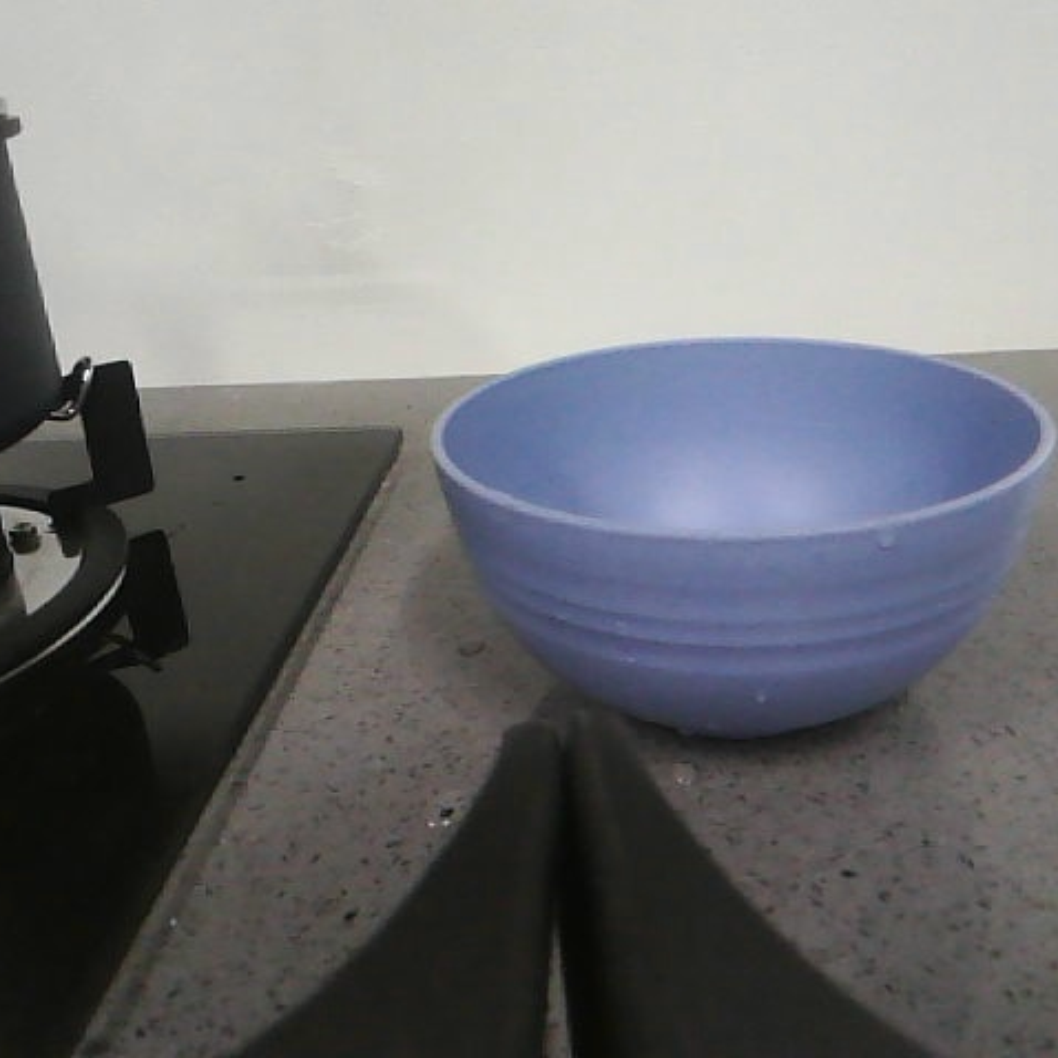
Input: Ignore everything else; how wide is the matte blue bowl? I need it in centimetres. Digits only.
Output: 12.2
